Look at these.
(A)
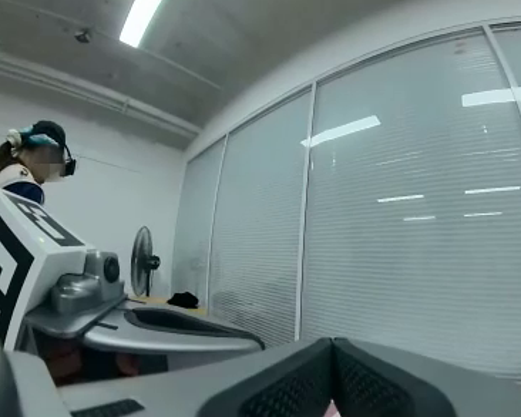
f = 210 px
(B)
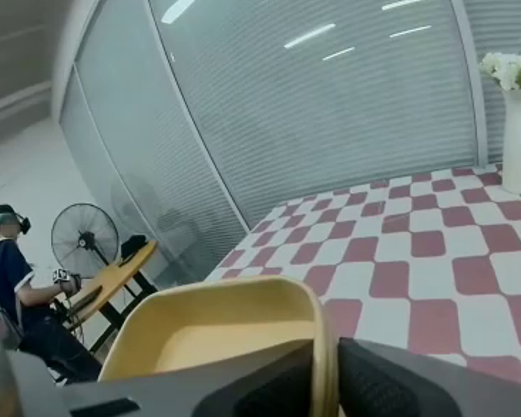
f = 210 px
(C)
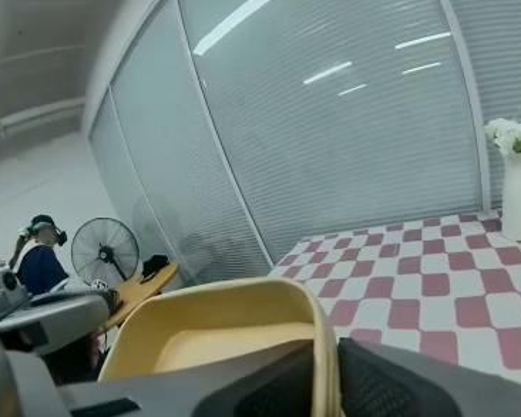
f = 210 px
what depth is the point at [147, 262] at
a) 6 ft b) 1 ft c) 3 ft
a) 6 ft
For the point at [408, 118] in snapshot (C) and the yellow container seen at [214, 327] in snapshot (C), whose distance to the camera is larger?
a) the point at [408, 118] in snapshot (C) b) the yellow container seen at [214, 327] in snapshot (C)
a) the point at [408, 118] in snapshot (C)
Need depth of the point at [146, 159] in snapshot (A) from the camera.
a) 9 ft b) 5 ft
a) 9 ft
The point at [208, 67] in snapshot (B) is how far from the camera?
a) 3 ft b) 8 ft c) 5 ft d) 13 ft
a) 3 ft
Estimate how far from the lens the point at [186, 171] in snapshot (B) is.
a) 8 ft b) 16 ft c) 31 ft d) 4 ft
d) 4 ft
